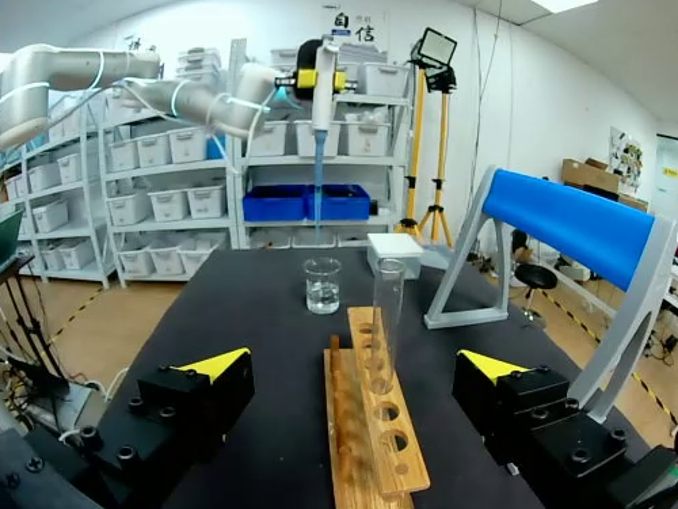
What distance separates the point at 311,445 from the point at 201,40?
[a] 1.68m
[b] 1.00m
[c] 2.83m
c
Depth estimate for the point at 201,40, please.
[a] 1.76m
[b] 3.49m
a
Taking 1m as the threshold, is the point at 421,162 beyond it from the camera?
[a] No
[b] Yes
b
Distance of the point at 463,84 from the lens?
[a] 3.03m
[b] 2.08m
b
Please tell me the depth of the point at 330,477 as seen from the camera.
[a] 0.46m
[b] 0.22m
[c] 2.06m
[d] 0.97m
b
